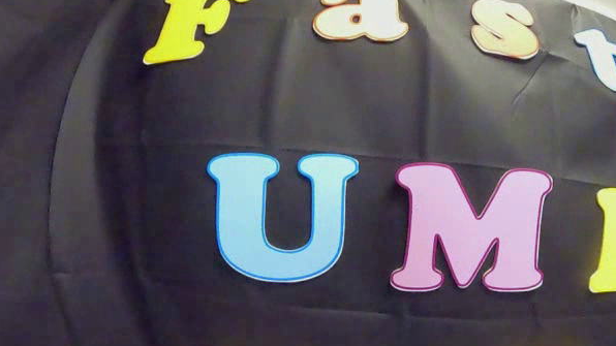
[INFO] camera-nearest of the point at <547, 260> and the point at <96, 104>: point at <547, 260>
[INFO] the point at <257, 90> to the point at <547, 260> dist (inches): 32
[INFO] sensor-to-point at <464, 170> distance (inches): 26
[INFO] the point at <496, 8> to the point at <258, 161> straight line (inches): 31
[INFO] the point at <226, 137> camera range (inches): 29
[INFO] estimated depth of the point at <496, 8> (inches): 28
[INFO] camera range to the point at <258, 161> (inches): 28
